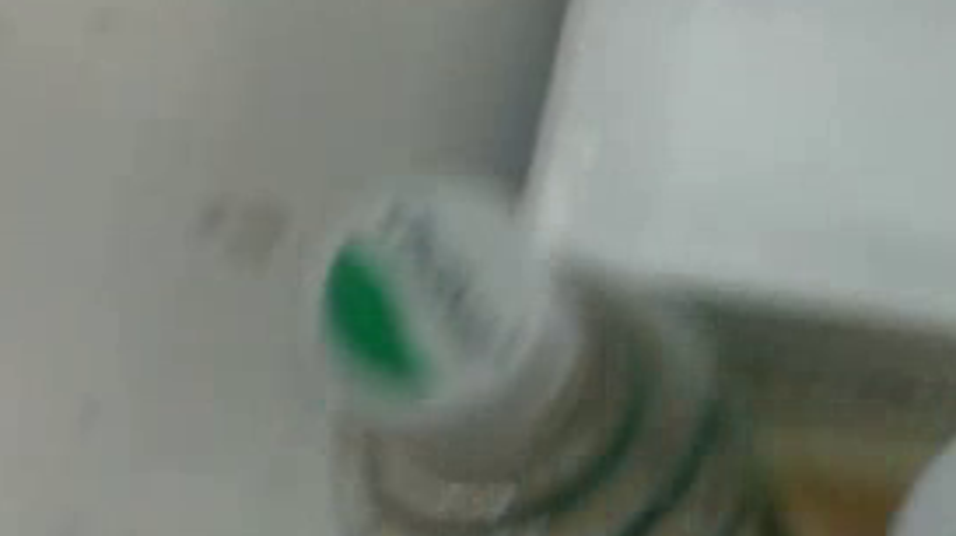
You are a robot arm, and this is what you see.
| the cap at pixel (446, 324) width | 3 centimetres |
